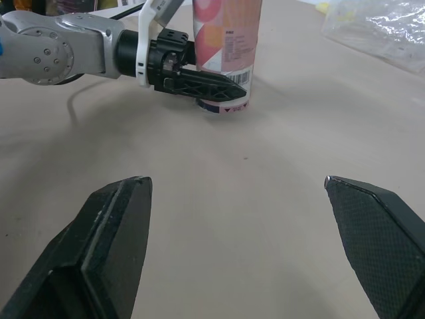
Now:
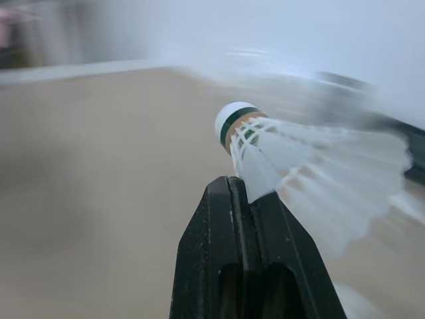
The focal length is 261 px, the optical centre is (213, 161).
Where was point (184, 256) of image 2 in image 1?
on the gripper
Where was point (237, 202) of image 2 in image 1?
on the gripper
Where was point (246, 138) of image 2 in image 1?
moved
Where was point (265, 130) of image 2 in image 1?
moved
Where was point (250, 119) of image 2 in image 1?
moved
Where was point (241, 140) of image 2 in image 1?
moved
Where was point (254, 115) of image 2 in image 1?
moved
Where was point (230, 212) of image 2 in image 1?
on the gripper
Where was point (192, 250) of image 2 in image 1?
on the gripper
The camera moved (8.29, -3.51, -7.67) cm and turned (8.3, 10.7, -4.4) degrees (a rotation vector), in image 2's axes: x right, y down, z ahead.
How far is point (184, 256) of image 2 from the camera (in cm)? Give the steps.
In image 1: it moves with the camera, so can't triangulate
Depth by eye ≈ 5.9 cm
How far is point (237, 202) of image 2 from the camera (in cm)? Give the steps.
In image 1: it moves with the camera, so can't triangulate
Depth by eye ≈ 7.1 cm
